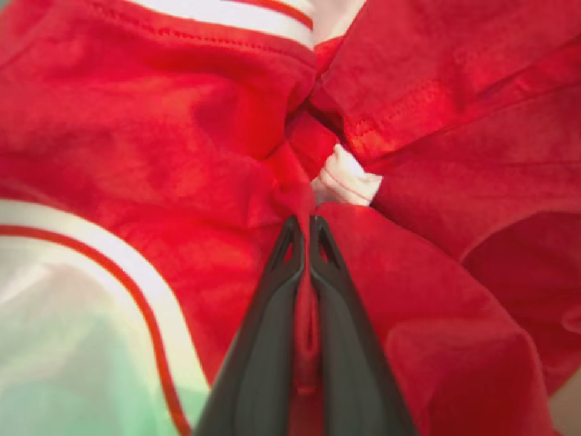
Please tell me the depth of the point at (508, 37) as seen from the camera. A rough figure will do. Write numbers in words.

nine centimetres

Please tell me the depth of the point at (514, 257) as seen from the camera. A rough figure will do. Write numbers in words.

thirteen centimetres

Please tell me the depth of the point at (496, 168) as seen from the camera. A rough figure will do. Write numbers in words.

eleven centimetres

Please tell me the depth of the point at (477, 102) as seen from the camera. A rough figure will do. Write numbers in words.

ten centimetres

